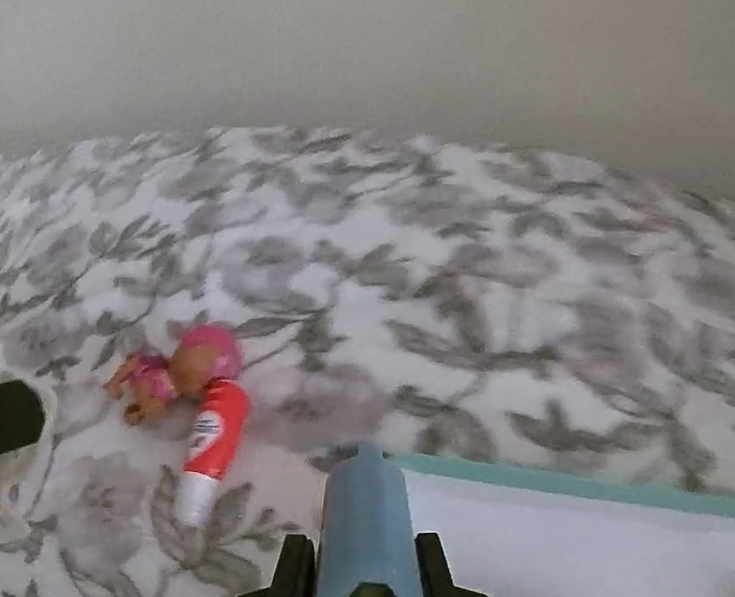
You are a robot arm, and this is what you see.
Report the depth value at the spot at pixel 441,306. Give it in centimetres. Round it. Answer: Looks like 31 centimetres.
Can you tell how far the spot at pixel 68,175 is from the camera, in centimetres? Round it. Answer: About 50 centimetres from the camera.
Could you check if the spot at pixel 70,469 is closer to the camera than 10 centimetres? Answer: No.
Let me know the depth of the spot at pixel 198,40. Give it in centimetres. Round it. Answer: 48 centimetres.
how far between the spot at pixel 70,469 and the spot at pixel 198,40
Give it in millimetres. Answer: They're about 431 millimetres apart.
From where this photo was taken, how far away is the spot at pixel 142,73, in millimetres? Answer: Looks like 517 millimetres.
